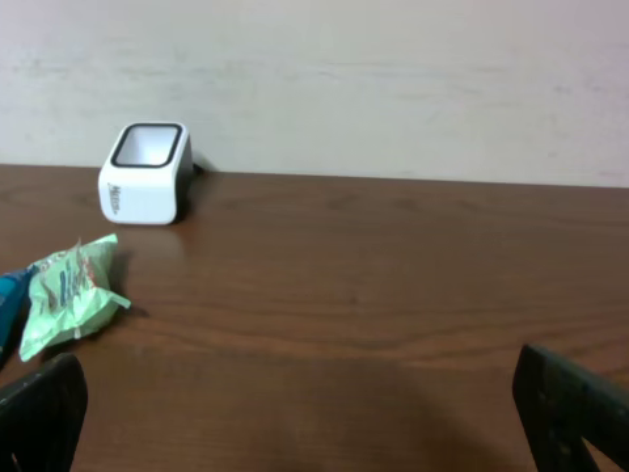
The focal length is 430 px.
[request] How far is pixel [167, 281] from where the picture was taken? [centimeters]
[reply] 40.1 centimeters
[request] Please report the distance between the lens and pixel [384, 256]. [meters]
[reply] 0.444 meters
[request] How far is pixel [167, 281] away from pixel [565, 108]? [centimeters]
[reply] 52.1 centimeters
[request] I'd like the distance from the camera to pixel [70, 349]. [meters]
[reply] 0.323 meters
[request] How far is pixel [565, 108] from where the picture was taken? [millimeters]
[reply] 546 millimeters
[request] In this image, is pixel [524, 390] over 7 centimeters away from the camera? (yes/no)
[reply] yes
